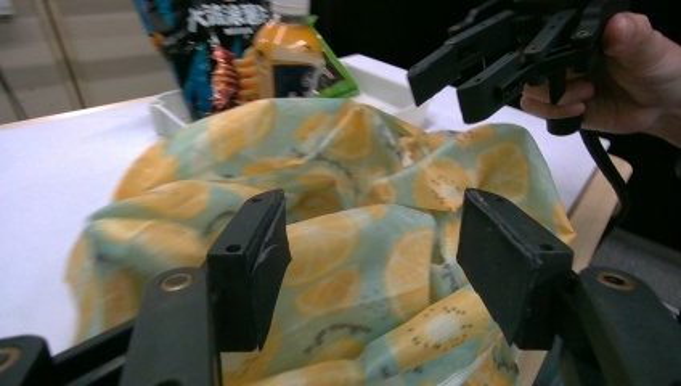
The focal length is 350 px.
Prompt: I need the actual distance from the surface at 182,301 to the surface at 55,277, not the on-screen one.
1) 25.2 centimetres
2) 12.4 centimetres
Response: 1) 25.2 centimetres

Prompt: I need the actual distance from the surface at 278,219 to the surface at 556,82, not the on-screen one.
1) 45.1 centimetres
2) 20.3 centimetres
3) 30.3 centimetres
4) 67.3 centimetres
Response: 2) 20.3 centimetres

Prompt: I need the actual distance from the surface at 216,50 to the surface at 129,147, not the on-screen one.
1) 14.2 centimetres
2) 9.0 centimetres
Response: 1) 14.2 centimetres

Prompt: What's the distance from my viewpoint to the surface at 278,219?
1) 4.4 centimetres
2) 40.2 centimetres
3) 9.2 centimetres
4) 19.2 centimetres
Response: 3) 9.2 centimetres

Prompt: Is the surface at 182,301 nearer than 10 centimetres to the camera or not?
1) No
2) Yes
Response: 2) Yes

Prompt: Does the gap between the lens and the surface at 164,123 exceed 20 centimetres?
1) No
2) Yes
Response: 2) Yes

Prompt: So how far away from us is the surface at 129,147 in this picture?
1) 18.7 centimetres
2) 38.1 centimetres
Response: 2) 38.1 centimetres

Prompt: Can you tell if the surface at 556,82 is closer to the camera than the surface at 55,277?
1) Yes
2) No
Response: 1) Yes

